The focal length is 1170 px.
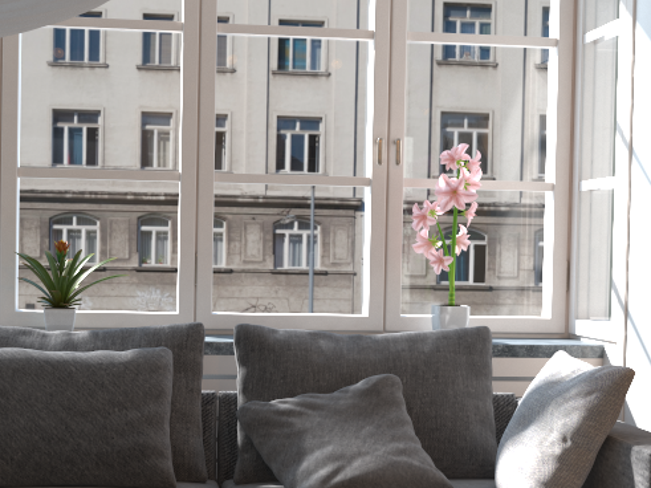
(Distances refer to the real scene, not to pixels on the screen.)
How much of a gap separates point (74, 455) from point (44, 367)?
0.28m

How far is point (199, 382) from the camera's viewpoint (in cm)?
355

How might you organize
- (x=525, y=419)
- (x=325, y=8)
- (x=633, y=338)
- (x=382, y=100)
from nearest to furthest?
(x=525, y=419) → (x=633, y=338) → (x=382, y=100) → (x=325, y=8)

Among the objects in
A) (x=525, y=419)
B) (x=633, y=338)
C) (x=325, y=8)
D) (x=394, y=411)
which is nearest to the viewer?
(x=525, y=419)

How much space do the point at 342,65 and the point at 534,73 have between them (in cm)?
949

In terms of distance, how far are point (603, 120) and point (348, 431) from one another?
26564 mm

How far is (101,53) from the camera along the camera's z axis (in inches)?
2310

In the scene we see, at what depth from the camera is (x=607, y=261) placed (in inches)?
1122

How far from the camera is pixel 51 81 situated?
58778 mm

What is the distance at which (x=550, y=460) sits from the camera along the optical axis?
9.94ft

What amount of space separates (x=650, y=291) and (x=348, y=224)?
53.5 meters

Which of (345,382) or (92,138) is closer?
(345,382)

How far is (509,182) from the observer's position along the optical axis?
4.37 metres

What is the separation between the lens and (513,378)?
4.36m

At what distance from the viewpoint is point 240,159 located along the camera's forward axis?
58.1 metres

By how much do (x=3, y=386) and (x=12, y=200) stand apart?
97 centimetres

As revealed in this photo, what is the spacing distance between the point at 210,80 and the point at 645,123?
1483 mm

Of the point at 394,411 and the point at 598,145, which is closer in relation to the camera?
the point at 394,411

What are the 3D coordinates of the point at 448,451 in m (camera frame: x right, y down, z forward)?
(0.37, 0.63, 3.53)

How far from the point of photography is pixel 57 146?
5873cm

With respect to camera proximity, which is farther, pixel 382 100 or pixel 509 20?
pixel 509 20

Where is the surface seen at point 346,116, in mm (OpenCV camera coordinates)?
(1008, -6210, 57438)

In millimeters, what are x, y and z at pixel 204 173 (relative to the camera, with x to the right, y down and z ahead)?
(-430, -251, 4161)
